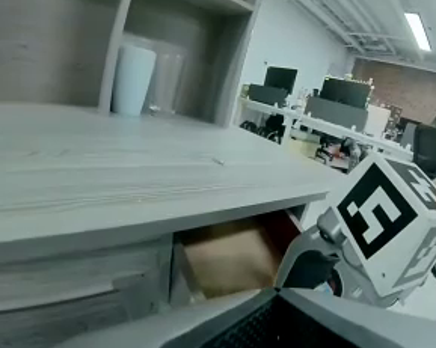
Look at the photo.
Is point 185,149 nearer than 50 centimeters to the camera or not? True or false? Answer: true
Please compare point 182,253 and the white cylinder at pixel 138,76 and say which is nearer to the camera. Answer: point 182,253
Is point 420,103 or is point 264,302 the farther one from the camera? Answer: point 420,103
Is distance camera to point 169,65 smaller than 70 centimeters? True or false? Answer: true
What's the range from the camera to point 174,74 (centimetres)? Answer: 46.6 centimeters
Tell me how far into the scene point 178,53 sits, measured from the camera. Give it in centimetres. Answer: 52.3 centimeters
